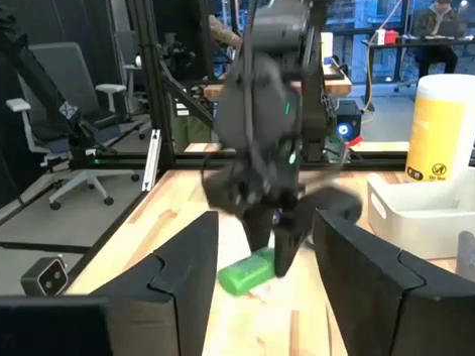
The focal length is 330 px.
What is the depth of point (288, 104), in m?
0.266
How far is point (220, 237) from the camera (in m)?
0.556
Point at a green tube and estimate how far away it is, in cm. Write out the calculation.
Position in the image: (248, 273)
Endpoints: (222, 286), (273, 260)
Apparent size = sqrt((273 - 222)^2 + (286 - 260)^2) = 57 px
True size: about 6.4 cm
Distance from the camera = focal length * true size / apparent size = 330 * 6.4 / 57 = 37.1 cm
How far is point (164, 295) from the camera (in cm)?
5.7
